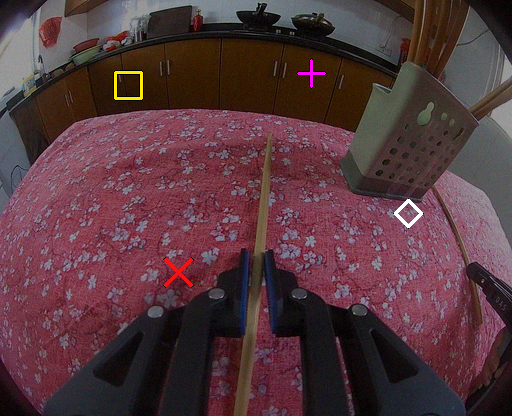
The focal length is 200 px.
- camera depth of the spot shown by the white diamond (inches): 7.0
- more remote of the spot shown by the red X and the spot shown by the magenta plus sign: spot shown by the magenta plus sign
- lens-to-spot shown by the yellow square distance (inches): 41.1
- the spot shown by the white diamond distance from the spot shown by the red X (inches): 9.5
